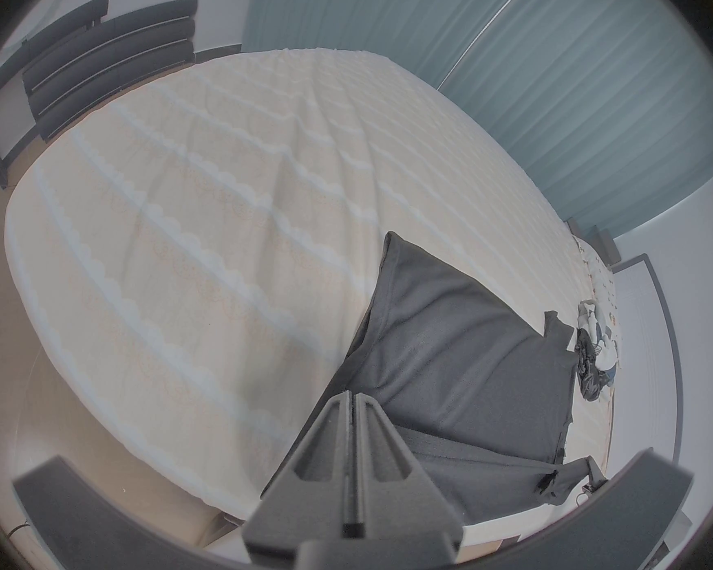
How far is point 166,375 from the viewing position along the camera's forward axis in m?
0.114

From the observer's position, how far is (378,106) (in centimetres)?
39.4

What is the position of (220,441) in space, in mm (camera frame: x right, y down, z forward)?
(-100, 115, 114)

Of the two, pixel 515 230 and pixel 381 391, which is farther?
pixel 515 230

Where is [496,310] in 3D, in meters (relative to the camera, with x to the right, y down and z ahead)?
(0.212, 0.037, 0.283)

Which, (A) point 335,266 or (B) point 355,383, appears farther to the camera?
(A) point 335,266

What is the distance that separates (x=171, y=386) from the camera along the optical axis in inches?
4.43

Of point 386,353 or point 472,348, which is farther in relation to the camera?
point 472,348

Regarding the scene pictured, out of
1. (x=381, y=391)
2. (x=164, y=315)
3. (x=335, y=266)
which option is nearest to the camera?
(x=164, y=315)

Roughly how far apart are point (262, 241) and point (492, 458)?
35.9 centimetres

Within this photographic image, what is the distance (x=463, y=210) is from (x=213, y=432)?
1.507ft

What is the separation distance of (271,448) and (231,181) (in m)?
0.252

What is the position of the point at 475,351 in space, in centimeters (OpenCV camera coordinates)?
(15.0, 8.2, 23.8)

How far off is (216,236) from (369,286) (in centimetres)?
15.5

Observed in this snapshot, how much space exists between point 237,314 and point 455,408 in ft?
0.767

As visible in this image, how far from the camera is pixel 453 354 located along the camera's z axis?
0.722 ft

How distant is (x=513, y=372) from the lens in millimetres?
263

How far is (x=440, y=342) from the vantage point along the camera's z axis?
0.716 ft

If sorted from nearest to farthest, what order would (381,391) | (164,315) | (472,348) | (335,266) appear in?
(164,315) → (381,391) → (335,266) → (472,348)

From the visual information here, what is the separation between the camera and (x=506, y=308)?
0.298 m

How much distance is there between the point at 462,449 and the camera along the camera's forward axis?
17.5cm

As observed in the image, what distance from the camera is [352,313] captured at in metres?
0.197

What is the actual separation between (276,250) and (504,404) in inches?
13.76
